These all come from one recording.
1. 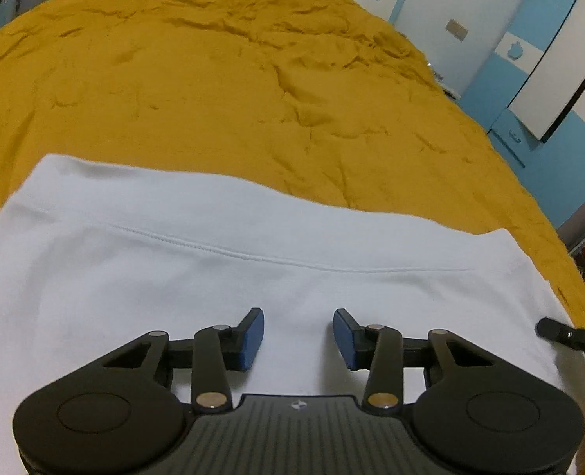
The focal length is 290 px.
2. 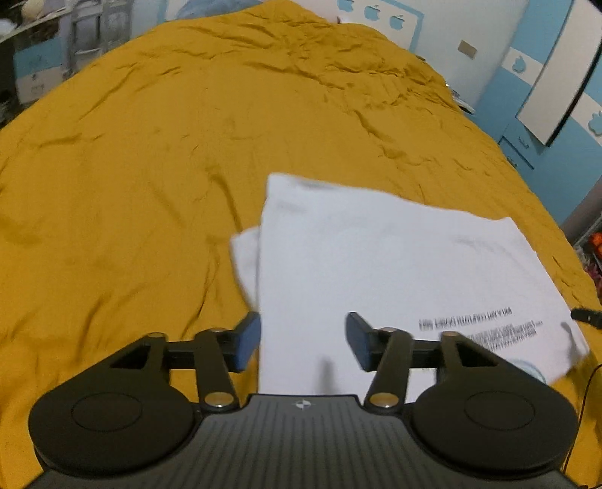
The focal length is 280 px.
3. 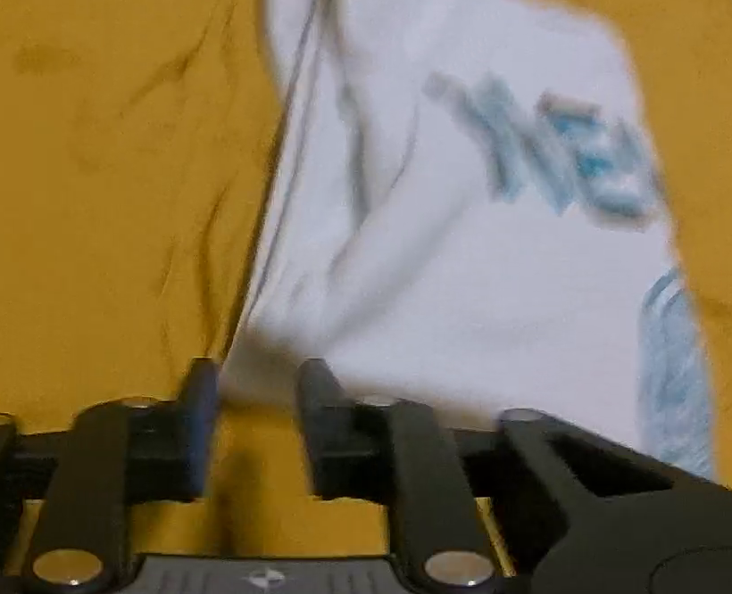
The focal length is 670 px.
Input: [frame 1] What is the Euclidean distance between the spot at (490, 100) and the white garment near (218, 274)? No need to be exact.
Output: Approx. 209 centimetres
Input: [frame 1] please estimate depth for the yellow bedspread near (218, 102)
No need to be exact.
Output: Approx. 29 centimetres
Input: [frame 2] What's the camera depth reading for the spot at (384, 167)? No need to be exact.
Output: Approx. 45 centimetres
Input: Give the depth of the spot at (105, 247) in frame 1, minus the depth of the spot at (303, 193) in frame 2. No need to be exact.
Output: -19 centimetres
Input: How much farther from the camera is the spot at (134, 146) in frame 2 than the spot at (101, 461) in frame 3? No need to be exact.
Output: 25 centimetres
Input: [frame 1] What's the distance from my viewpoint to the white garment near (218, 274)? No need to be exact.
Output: Approx. 15 centimetres
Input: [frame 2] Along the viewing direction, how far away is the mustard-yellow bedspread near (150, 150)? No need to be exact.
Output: Approx. 33 centimetres
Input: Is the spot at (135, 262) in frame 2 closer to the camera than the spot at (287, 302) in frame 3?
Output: No
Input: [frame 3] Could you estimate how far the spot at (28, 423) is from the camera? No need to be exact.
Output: Approx. 15 centimetres
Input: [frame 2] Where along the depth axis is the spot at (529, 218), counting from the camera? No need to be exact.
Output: Approx. 52 centimetres
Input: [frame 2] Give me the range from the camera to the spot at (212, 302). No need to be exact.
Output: Approx. 24 centimetres
